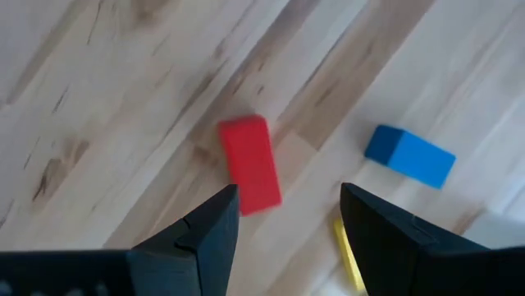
Quick check: width of the blue bar block at column 398, row 149? Measure in mm. Number only.
=> 28
The blue bar block at column 398, row 149 length? Measure in mm. Number only.
=> 67
